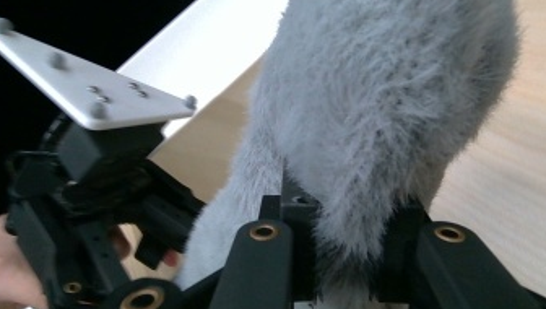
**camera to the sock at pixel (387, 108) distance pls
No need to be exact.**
roughly 3 inches

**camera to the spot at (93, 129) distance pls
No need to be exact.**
roughly 6 inches

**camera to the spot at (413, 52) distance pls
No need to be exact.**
roughly 3 inches

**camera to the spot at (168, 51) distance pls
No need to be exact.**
roughly 17 inches

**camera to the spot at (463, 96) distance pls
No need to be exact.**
roughly 3 inches

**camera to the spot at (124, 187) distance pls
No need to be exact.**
roughly 8 inches

